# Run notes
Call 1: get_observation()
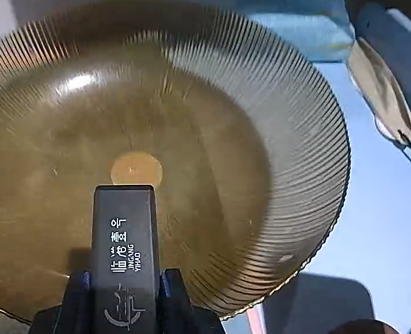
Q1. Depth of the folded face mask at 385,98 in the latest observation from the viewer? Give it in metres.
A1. 0.352 meters.

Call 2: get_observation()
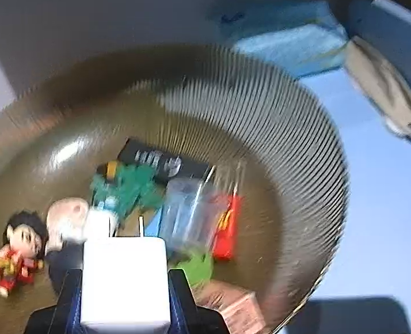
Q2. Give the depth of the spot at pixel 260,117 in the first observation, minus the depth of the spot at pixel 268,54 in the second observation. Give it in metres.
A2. -0.066 meters.

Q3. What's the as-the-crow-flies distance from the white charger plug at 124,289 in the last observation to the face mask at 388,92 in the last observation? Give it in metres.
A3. 0.341 meters.

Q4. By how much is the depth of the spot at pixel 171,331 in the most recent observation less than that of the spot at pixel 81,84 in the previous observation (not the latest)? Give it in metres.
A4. 0.192 meters.

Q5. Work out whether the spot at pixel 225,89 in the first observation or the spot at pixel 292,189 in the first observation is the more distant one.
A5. The spot at pixel 225,89 in the first observation.

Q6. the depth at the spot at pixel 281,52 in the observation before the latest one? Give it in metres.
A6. 0.261 meters.

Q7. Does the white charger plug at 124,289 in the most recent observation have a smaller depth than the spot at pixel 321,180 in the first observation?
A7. Yes.

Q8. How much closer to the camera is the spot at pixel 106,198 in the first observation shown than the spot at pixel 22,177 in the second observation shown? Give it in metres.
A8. 0.137 meters.

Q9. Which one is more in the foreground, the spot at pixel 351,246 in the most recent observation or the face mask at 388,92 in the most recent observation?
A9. The spot at pixel 351,246 in the most recent observation.

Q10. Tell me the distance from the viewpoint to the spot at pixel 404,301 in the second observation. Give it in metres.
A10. 0.202 meters.

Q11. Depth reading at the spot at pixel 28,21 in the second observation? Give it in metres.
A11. 0.309 meters.

